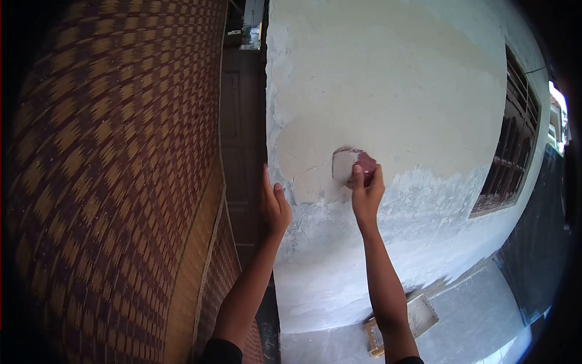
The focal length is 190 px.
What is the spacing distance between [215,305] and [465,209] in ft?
3.331

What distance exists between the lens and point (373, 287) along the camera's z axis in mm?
326

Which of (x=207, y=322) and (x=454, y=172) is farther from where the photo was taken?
(x=454, y=172)

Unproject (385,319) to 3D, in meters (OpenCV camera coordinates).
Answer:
(0.204, 0.283, 0.284)

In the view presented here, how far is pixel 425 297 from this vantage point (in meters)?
0.859

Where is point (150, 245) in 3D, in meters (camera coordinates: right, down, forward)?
(-0.156, 0.065, 0.155)

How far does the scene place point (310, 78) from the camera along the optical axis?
0.310m

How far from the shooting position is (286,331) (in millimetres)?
1133

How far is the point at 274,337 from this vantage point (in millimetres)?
1147

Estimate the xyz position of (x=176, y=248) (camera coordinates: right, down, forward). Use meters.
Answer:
(-0.179, 0.098, 0.241)

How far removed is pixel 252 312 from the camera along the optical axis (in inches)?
12.69

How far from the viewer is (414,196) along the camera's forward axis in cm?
48.0

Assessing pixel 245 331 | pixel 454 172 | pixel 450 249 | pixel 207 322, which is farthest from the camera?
pixel 450 249

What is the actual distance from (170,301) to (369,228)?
1.251 feet

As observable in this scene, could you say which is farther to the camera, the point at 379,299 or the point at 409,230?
the point at 409,230

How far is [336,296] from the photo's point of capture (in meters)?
0.795

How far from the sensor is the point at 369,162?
1.180ft

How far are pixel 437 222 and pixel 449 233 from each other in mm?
206

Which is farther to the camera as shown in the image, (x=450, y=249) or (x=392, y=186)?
(x=450, y=249)

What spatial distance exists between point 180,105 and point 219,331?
0.395 meters

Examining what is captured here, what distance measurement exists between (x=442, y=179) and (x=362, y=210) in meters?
0.378

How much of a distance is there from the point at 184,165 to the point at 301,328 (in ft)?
4.641

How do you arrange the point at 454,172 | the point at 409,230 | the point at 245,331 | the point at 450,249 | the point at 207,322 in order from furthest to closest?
the point at 450,249, the point at 409,230, the point at 454,172, the point at 207,322, the point at 245,331
